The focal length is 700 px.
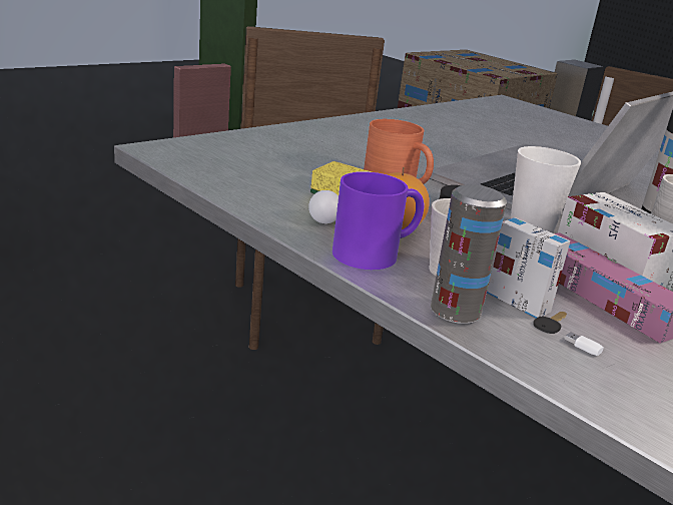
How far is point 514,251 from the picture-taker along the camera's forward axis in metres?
0.74

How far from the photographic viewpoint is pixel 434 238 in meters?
0.79

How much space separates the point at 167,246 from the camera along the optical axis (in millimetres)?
2618

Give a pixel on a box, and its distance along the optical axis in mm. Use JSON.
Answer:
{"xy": [626, 294], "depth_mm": 744}

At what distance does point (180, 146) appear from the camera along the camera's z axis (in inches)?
44.16

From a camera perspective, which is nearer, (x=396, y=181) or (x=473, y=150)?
(x=396, y=181)

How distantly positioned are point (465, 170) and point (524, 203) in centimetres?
23.7

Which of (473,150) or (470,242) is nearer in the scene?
(470,242)

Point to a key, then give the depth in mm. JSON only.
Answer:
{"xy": [549, 323], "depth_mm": 726}

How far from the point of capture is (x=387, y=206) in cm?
77.0

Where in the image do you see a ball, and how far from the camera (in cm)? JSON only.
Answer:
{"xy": [323, 206], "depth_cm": 87.9}

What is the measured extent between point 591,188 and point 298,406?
106.8 centimetres

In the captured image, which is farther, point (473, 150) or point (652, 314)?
point (473, 150)

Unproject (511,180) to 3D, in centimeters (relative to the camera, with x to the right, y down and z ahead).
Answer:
(27.7, -11.4, 111.0)

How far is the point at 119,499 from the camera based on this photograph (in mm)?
1512

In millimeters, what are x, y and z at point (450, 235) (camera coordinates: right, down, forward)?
(110, -16, 679)

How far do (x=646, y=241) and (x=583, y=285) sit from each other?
8.4cm

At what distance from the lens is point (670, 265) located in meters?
0.81

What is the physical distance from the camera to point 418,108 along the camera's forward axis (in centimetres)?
153.8

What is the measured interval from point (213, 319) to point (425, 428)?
2.488 feet
